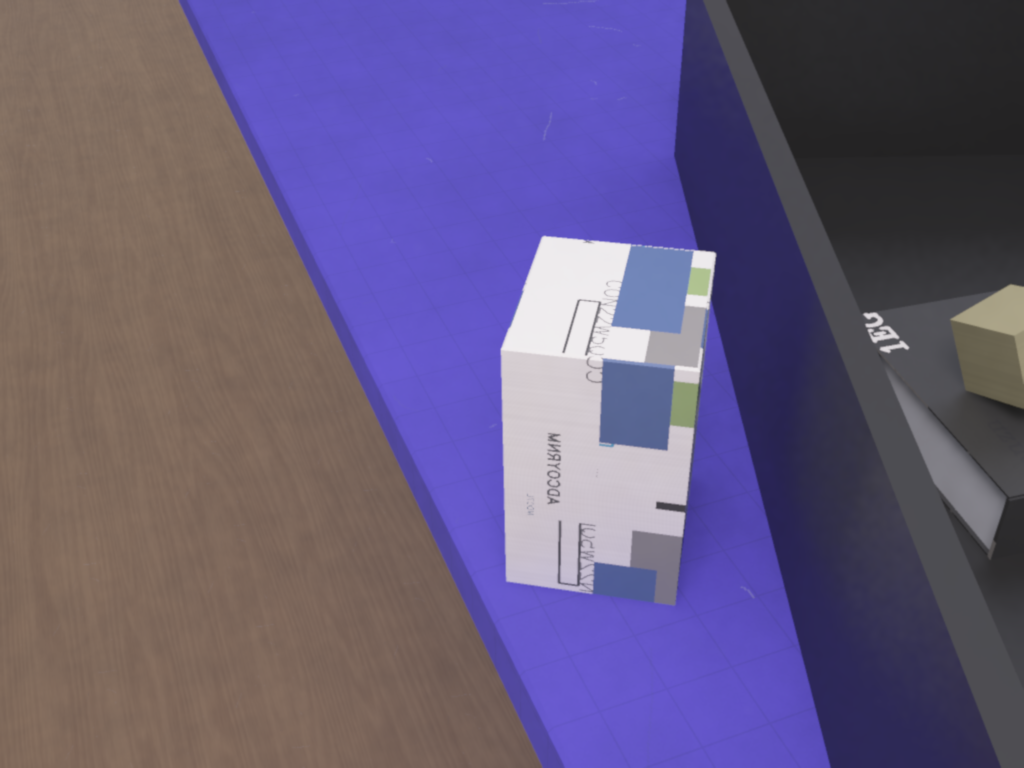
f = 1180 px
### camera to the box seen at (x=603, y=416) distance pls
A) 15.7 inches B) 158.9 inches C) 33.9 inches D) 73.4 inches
A

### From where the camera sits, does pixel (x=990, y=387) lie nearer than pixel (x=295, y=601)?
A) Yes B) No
A

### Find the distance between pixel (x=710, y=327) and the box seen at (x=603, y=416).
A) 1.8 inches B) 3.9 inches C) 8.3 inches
C

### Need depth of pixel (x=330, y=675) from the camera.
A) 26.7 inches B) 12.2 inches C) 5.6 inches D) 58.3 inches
D

